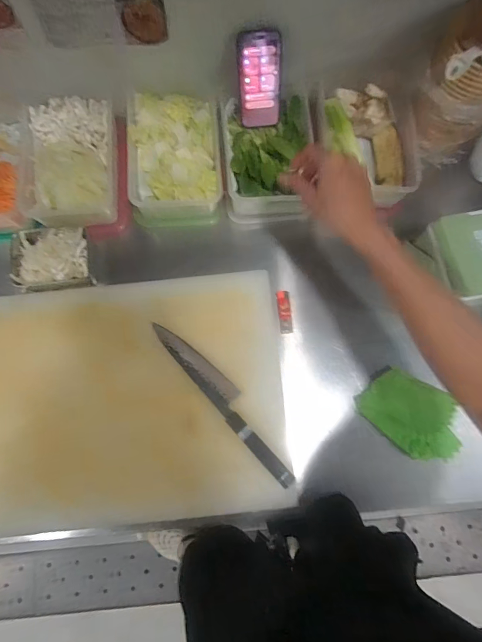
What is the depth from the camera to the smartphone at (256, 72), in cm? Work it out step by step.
Edge pixels: (259, 28), (259, 127)
True span parallel to the image plane ≈ 18.1 cm
Apparent span = 127 - 28 = 99 px
Focal length ≈ 370 px
Distance from the camera = focal length * true span / apparent span = 370 * 18.1 / 99 = 67.6 cm
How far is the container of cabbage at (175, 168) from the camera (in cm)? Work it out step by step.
Edge pixels: (174, 94), (174, 226)
True span parallel to the image plane ≈ 25.3 cm
Apparent span = 226 - 94 = 132 px
Distance from the camera = focal length * true span / apparent span = 370 * 25.3 / 132 = 70.9 cm
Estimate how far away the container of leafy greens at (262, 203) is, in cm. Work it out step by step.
Edge pixels: (236, 100), (236, 222)
True span parallel to the image plane ≈ 23.2 cm
Apparent span = 222 - 100 = 122 px
Distance from the camera = focal length * true span / apparent span = 370 * 23.2 / 122 = 70.4 cm
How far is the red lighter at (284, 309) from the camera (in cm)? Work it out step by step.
Edge pixels: (282, 290), (287, 334)
True span parallel to the image plane ≈ 7.8 cm
Apparent span = sqrt((287 - 282)^2 + (334 - 290)^2) = 44 px
Distance from the camera = focal length * true span / apparent span = 370 * 7.8 / 44 = 65.6 cm
